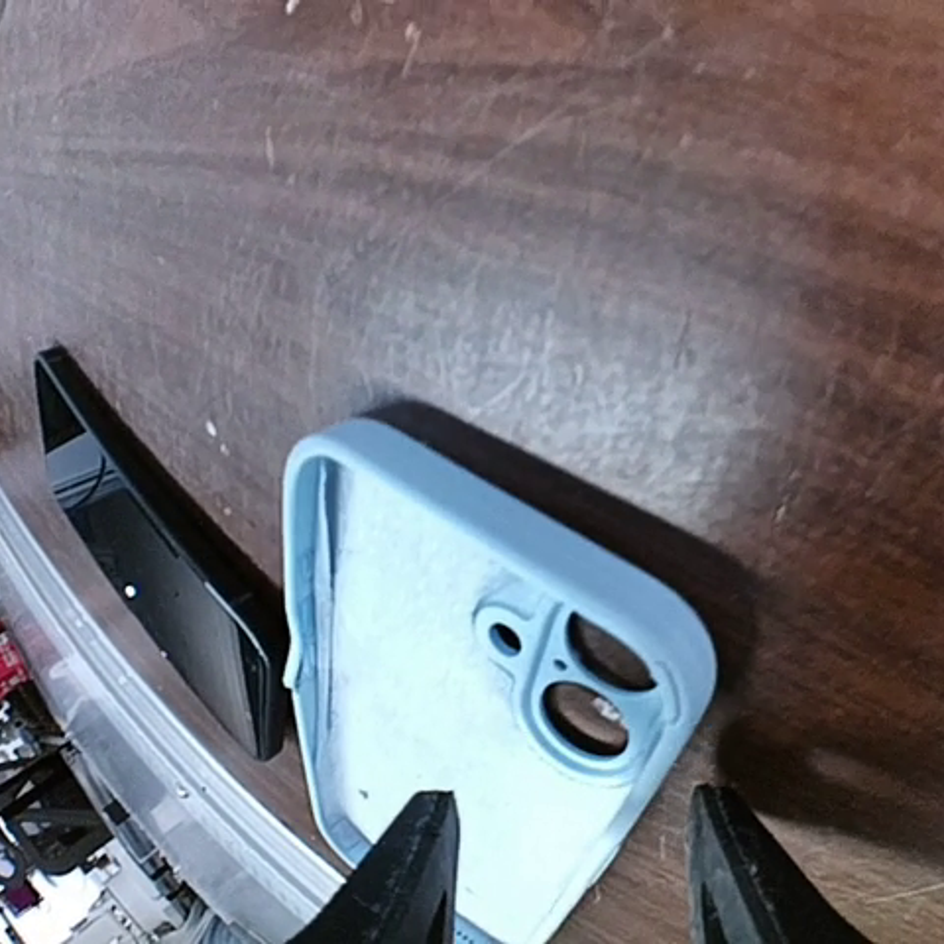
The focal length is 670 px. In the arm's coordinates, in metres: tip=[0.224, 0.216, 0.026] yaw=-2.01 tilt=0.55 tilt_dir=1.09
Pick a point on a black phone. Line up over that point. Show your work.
Black phone: at (160, 561)
Where the gripper would land: (611, 773)
Gap right in the picture: about -0.132 m
Gap up in the picture: about 0.004 m
Picture right, in the arm's axes = (cos(yaw), sin(yaw)) = (cos(-2.01), sin(-2.01)) = (-0.425, -0.905)
Picture up, in the arm's axes = (-sin(yaw), cos(yaw)) = (0.905, -0.425)
Move = gap right * picture right + gap up * picture up = -0.132 * (-0.425, -0.905) + 0.004 * (0.905, -0.425) = (0.060, 0.118) m
New position = tip + move = (0.224, 0.216) + (0.060, 0.118) = (0.284, 0.334) m
Length of the move = sqrt(0.060^2 + 0.118^2) = 0.132 m
Already lined up (within 0.02 m)? 0.132 >= 0.02, so no
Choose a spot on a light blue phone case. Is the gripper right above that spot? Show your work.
Light blue phone case: at (482, 671)
Where the gripper would land: (611, 773)
Gap right in the picture: about -0.026 m
Gap up in the picture: about 0.012 m
Picture right, in the arm's axes = (cos(yaw), sin(yaw)) = (cos(-2.01), sin(-2.01)) = (-0.425, -0.905)
Picture up, in the arm's axes = (-sin(yaw), cos(yaw)) = (0.905, -0.425)
Move = gap right * picture right + gap up * picture up = -0.026 * (-0.425, -0.905) + 0.012 * (0.905, -0.425) = (0.022, 0.018) m
New position = tip + move = (0.224, 0.216) + (0.022, 0.018) = (0.246, 0.234) m
Length of the move = sqrt(0.022^2 + 0.018^2) = 0.028 m
Lined up (within 0.02 m)? 0.028 >= 0.02, so no
